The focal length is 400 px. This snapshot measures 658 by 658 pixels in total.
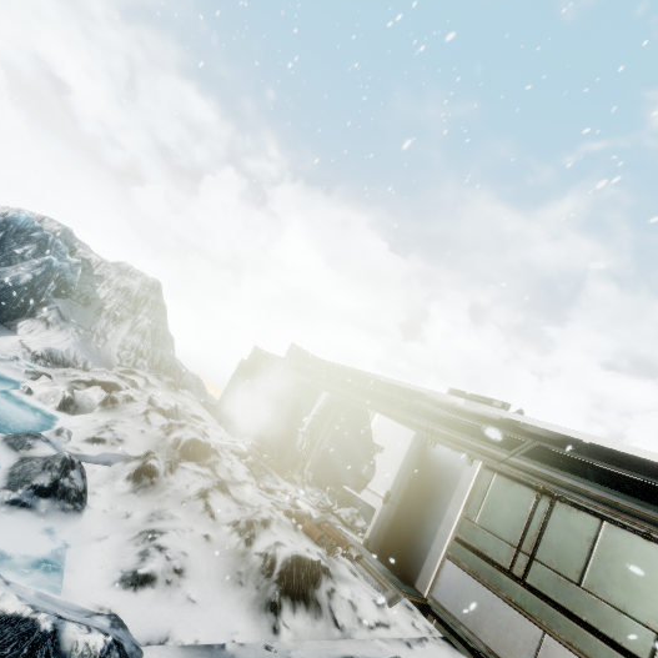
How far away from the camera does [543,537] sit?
21.2 feet

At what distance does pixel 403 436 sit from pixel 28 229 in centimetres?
2086

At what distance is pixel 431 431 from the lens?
9.43m

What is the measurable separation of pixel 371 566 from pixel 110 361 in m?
15.5

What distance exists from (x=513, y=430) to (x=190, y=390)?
17595 millimetres

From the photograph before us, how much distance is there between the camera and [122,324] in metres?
20.1

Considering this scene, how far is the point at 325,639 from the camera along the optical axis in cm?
553

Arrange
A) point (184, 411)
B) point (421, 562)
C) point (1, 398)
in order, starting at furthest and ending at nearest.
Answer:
point (184, 411)
point (1, 398)
point (421, 562)

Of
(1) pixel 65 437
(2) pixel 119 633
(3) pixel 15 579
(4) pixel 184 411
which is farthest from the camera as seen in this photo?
(4) pixel 184 411

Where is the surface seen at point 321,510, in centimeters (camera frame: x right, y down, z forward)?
(-22, 450, 987)

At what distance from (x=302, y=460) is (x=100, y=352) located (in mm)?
12300

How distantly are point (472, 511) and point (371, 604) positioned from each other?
2438 mm

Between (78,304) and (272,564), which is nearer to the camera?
(272,564)

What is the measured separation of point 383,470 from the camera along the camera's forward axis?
908 centimetres

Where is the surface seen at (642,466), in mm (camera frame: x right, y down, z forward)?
(6071, 2701, 8257)

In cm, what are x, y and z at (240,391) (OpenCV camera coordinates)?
(-413, 291, 1809)

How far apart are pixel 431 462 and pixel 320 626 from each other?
162 inches

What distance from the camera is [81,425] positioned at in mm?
9827

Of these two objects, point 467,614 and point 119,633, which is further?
point 467,614

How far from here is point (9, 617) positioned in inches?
141

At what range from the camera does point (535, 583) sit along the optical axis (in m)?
6.24

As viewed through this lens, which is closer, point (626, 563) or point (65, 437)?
point (626, 563)

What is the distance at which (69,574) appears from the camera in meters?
4.86
